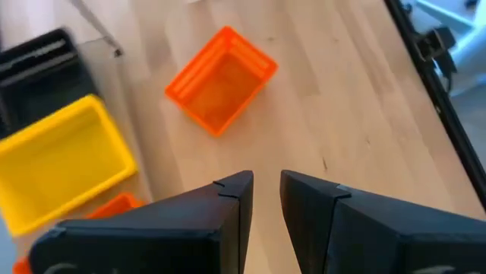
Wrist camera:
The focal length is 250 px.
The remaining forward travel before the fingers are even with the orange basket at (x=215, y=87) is 0.357 m.
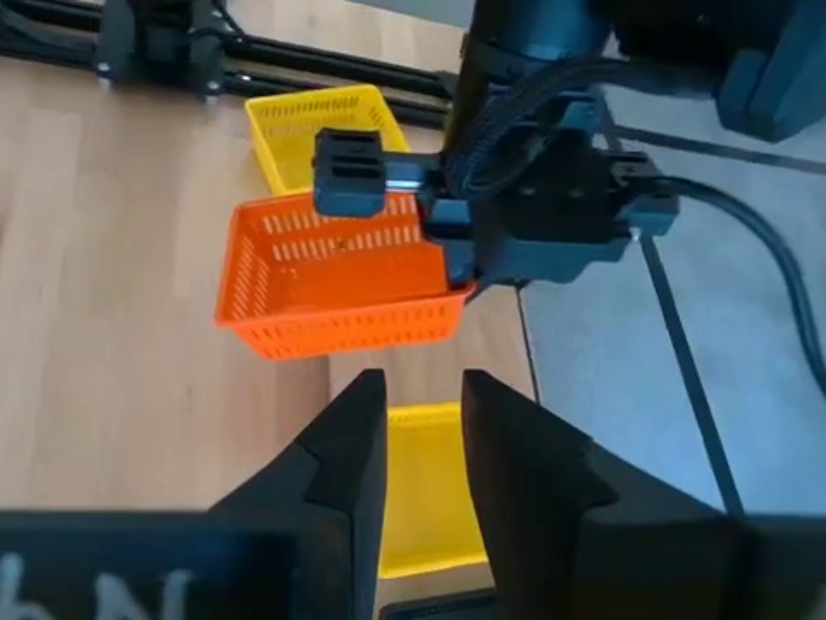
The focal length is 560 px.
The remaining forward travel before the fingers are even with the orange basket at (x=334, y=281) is 0.281 m.
